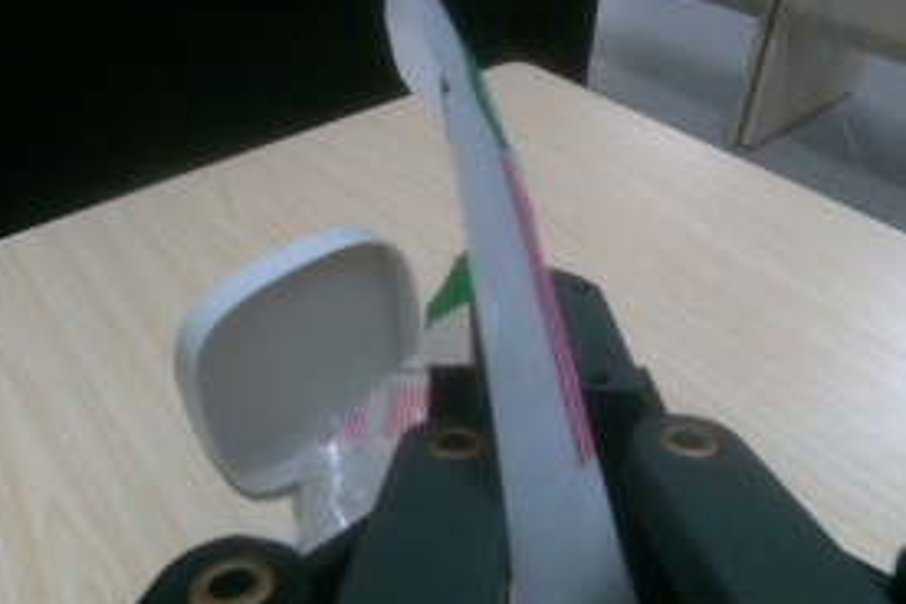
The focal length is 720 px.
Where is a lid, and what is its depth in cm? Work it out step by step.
Position in the image: (300, 333)
Opposite edges: (202, 442), (382, 242)
Size in pixels = √((382 − 202)² + (442 − 242)²) = 269 px
Physical size ≈ 7.3 cm
Distance = focal length × physical size ÷ size in pixels = 720 × 7.3 ÷ 269 = 19.5 cm
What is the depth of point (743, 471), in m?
0.07
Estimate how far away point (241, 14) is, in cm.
93.9
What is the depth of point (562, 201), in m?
0.54
